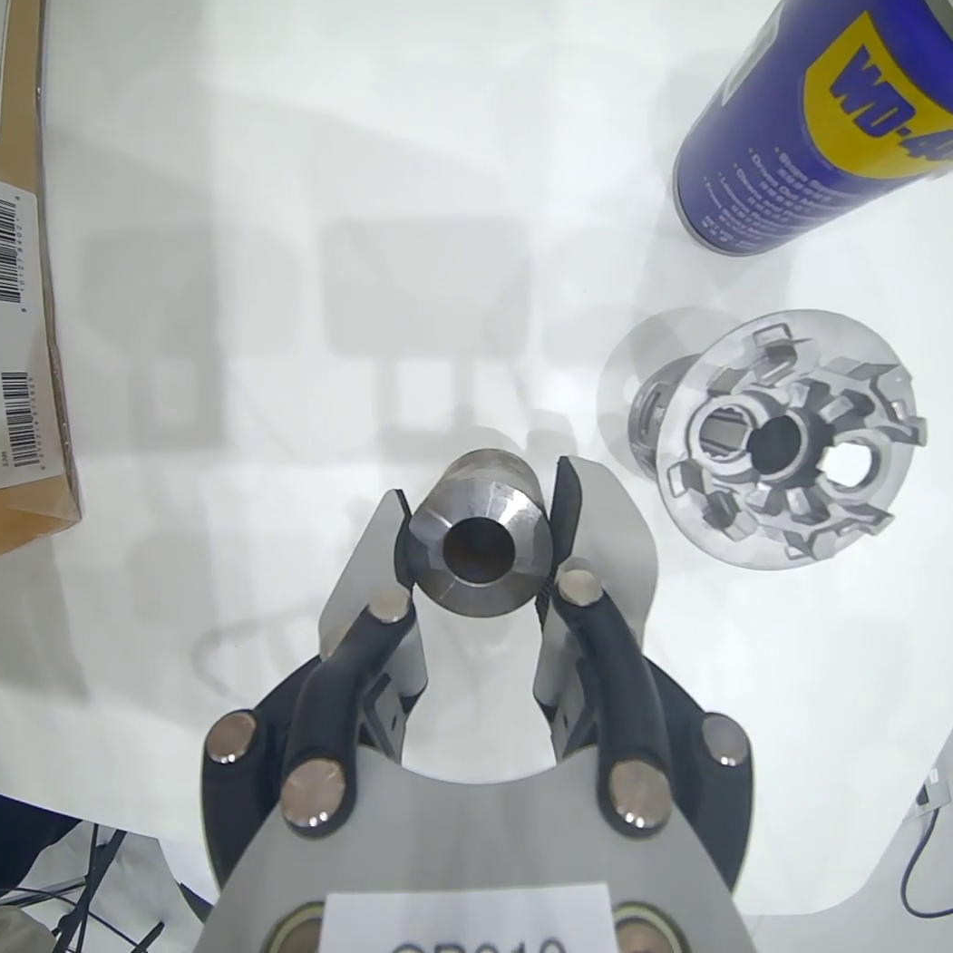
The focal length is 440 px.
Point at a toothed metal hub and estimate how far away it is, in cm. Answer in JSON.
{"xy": [791, 448], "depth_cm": 10.1}
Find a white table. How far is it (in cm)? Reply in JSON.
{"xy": [292, 222], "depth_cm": 14.0}
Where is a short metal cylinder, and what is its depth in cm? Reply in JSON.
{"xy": [480, 552], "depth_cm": 10.3}
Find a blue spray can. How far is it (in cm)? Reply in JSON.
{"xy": [837, 114], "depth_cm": 6.7}
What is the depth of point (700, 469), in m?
0.098
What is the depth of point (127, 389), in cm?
15.8
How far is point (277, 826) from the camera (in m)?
0.057
